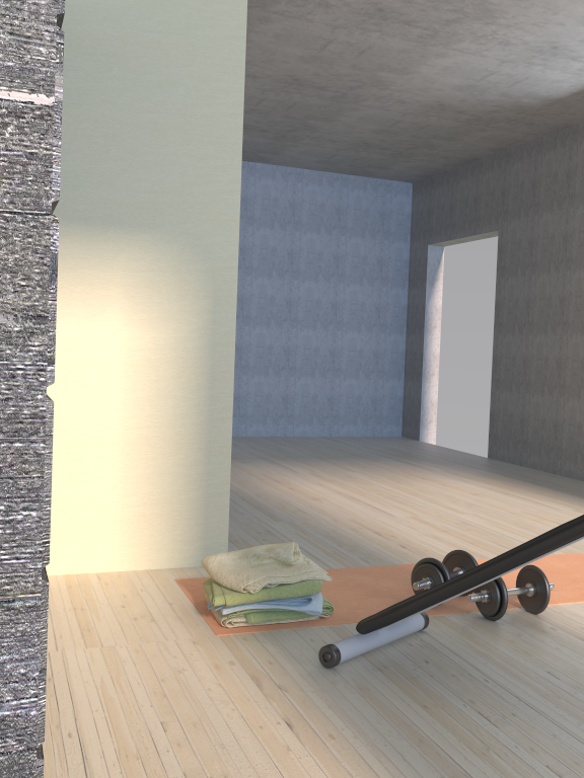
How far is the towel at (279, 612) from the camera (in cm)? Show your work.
Endpoints: (217, 620), (330, 604)
Actual size ≈ 39.9 cm
Size in the image = √((330 - 217)² + (620 - 604)²) = 114 px
Focal length ≈ 900 px
Distance from the camera = focal length × actual size / size in the image = 900 × 39.9 / 114 = 315.0 cm
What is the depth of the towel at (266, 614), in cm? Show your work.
Endpoints: (216, 618), (332, 608)
Actual size ≈ 40.8 cm
Size in the image = √((332 - 216)² + (618 - 608)²) = 116 px
Distance from the camera = focal length × actual size / size in the image = 900 × 40.8 / 116 = 316.6 cm
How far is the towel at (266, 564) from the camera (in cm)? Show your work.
Endpoints: (201, 561), (331, 578)
Actual size ≈ 45.3 cm
Size in the image = √((331 - 201)² + (578 - 561)²) = 131 px
Distance from the camera = focal length × actual size / size in the image = 900 × 45.3 / 131 = 311.2 cm
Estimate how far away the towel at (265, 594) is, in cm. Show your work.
Endpoints: (204, 589), (320, 591)
Actual size ≈ 40.1 cm
Size in the image = √((320 - 204)² + (591 - 589)²) = 116 px
Distance from the camera = focal length × actual size / size in the image = 900 × 40.1 / 116 = 311.1 cm
